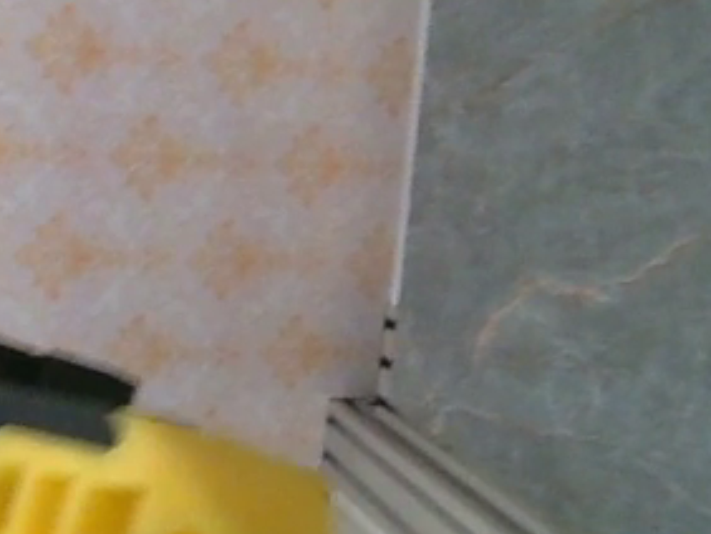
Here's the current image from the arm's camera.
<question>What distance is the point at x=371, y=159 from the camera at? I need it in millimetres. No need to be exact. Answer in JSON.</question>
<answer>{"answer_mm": 753}</answer>
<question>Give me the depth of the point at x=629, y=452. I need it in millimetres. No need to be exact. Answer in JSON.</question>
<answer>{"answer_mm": 486}</answer>
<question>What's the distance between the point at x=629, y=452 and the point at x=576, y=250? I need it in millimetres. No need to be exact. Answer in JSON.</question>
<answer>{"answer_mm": 102}</answer>
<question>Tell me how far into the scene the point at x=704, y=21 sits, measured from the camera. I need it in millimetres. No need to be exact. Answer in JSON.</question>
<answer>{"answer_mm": 446}</answer>
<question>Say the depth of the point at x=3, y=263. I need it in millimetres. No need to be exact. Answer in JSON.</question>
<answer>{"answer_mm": 648}</answer>
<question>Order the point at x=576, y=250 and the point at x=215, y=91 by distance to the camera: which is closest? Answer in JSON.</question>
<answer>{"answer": "point at x=576, y=250"}</answer>
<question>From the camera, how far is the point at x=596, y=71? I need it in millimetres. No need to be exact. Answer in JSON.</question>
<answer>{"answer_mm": 508}</answer>
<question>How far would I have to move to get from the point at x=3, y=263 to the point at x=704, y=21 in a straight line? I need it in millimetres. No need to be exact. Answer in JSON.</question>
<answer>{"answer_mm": 448}</answer>
